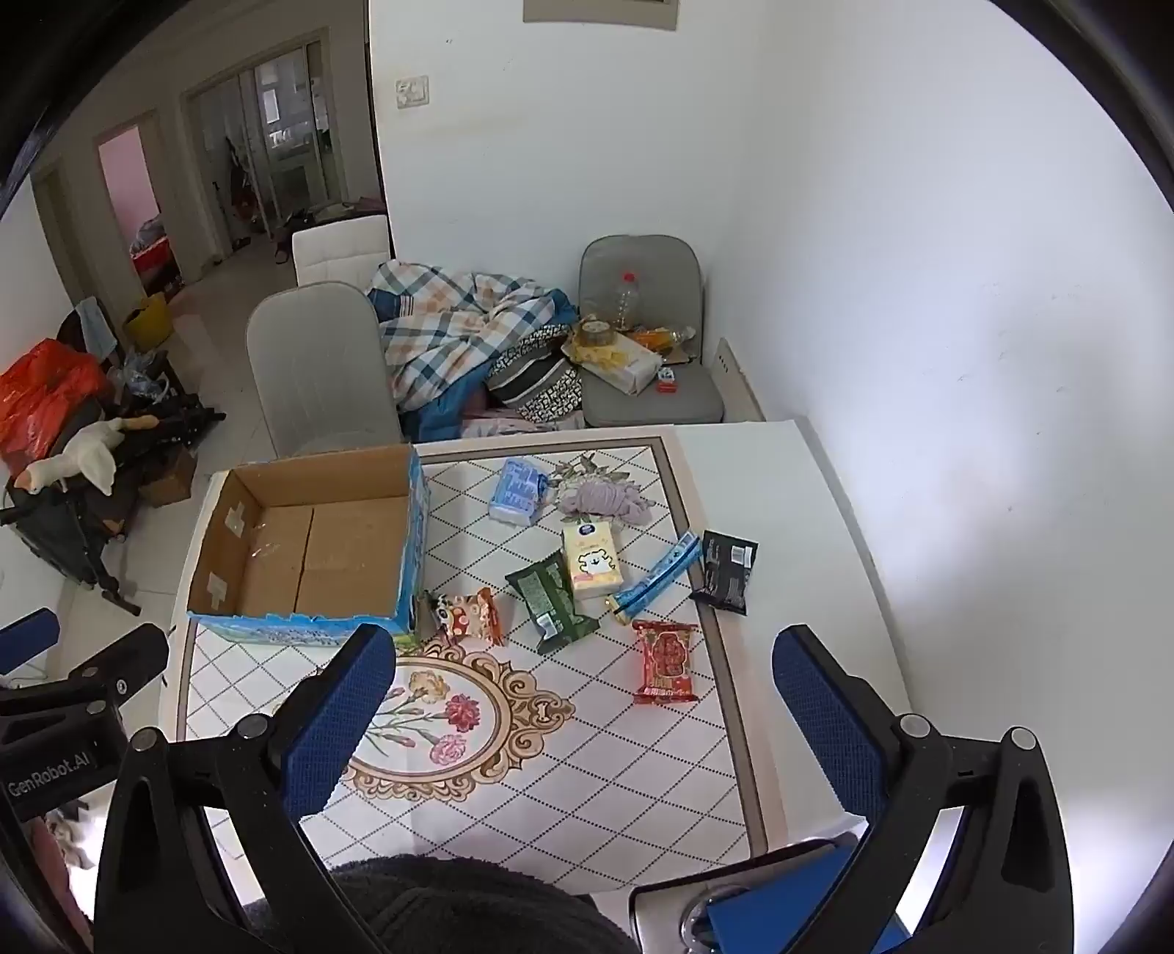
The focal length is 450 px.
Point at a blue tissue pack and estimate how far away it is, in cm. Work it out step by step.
Location: (519, 490)
Edge pixels: (511, 524), (527, 460)
Apparent size = √((527 − 511)² + (524 − 460)²) = 66 px
Real size ≈ 9.7 cm
Distance = focal length × real size / apparent size = 450 × 9.7 / 66 = 66.1 cm
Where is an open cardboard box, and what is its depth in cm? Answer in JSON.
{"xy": [316, 544], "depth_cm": 58.3}
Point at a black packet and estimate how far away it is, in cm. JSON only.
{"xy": [727, 571], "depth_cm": 58.8}
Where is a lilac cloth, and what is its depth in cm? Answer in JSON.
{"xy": [606, 501], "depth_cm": 64.2}
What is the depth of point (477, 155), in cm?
92.3
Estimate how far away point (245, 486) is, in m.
0.569
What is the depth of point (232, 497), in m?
0.537
